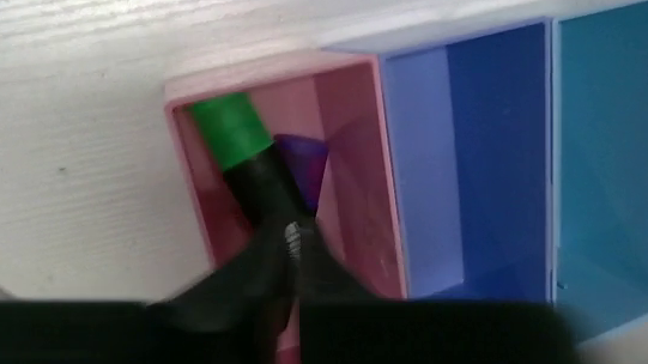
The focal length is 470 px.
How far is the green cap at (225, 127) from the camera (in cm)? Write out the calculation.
Real size ≈ 2.3 cm
Opposite edges: (205, 139), (255, 112)
Size in pixels = sqrt((255 - 205)^2 + (139 - 112)^2) = 57 px
Depth = focal length * real size / size in pixels = 470 * 2.3 / 57 = 19.0 cm
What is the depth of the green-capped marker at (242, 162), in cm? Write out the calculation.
Real size ≈ 2.3 cm
Opposite edges: (222, 173), (274, 146)
Size in pixels = sqrt((274 - 222)^2 + (173 - 146)^2) = 59 px
Depth = focal length * real size / size in pixels = 470 * 2.3 / 59 = 18.3 cm
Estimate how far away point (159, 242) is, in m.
0.230
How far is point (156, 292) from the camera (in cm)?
23.7
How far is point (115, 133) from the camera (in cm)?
21.0
